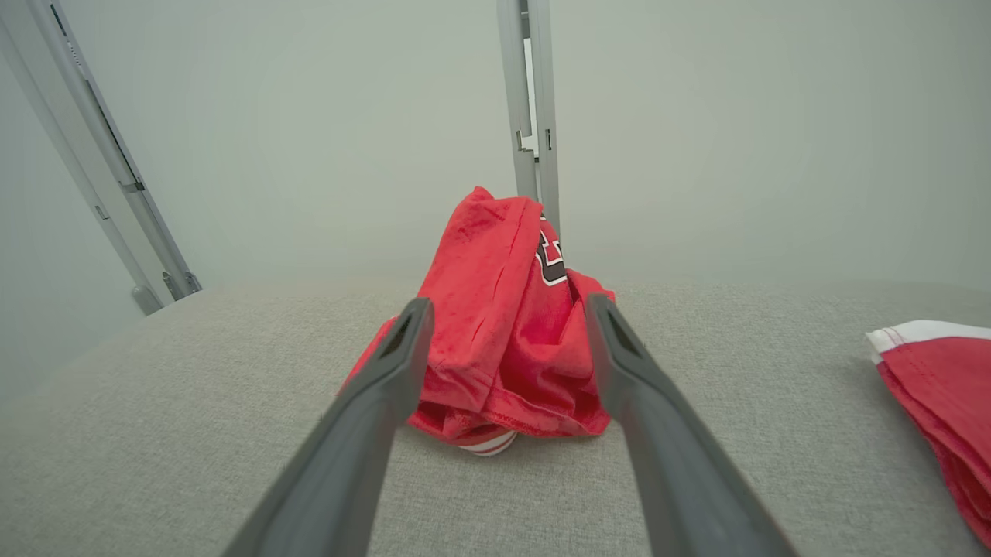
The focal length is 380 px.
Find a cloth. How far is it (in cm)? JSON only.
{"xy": [511, 380], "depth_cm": 22.5}
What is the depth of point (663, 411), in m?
0.072
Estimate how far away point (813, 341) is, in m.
0.300
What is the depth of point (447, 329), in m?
0.220
